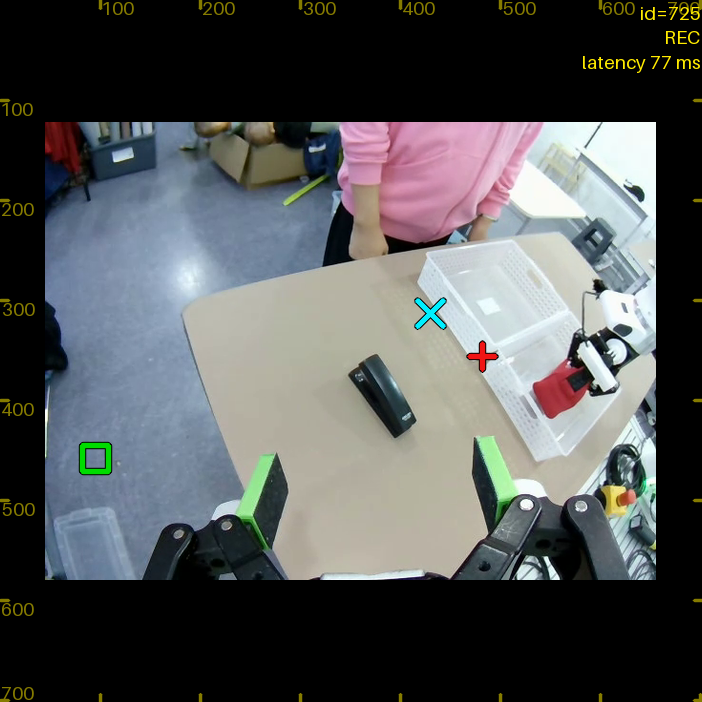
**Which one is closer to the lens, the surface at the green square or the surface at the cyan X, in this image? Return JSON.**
{"result": "surface at the cyan X"}

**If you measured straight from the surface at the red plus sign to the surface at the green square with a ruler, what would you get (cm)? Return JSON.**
{"result_cm": 139.8}

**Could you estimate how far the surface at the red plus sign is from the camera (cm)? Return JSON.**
{"result_cm": 57.3}

